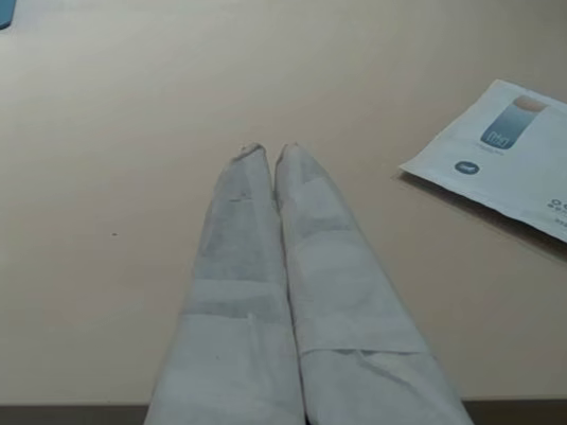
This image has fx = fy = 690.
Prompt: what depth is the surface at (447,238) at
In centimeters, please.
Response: 35.3 centimeters

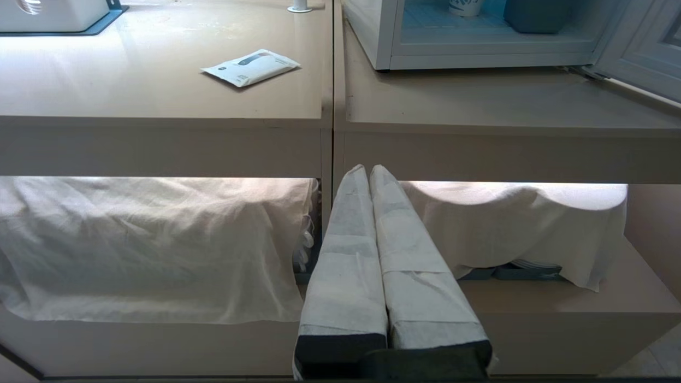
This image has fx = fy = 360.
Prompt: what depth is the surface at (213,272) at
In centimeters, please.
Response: 78.6 centimeters

